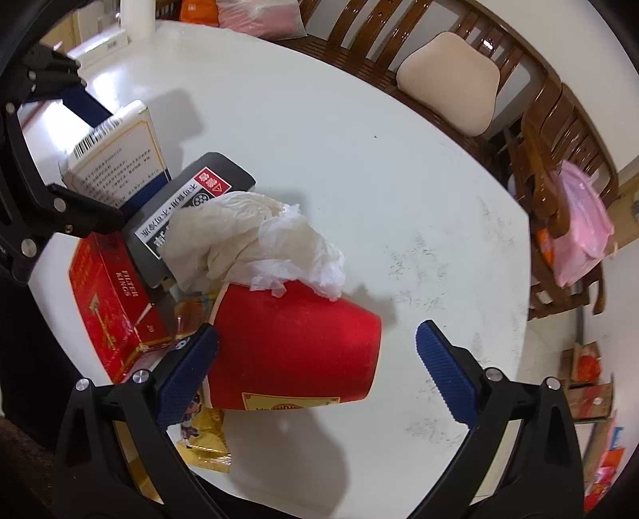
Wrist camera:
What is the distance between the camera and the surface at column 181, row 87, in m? 0.210 m
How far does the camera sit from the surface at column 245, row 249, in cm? 11.9 cm
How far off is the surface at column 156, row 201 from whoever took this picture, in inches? 5.3 in
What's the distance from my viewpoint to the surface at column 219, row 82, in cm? 22.7 cm
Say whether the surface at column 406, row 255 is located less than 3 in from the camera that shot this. No
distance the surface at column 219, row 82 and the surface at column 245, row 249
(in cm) 25.1 cm
